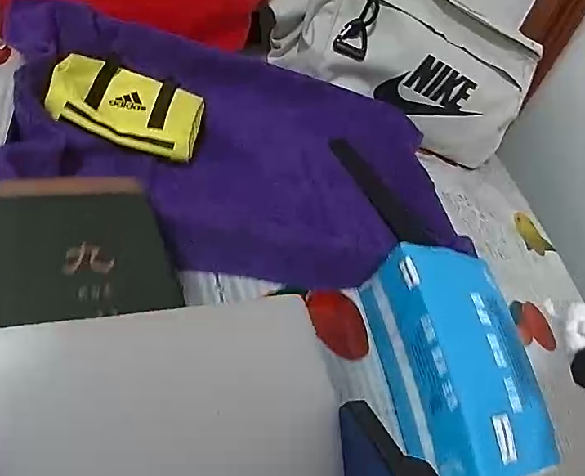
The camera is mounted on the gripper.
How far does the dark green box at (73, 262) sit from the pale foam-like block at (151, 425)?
Around 0.106 metres.
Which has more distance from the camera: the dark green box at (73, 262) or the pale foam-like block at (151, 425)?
The dark green box.
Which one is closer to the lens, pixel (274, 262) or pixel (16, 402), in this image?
Pixel (16, 402).
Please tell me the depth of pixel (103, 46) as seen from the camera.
Around 0.365 metres.
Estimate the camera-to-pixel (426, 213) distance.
Around 0.413 metres.
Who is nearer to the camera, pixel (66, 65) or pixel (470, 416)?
Pixel (470, 416).
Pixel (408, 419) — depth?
Around 0.283 metres.
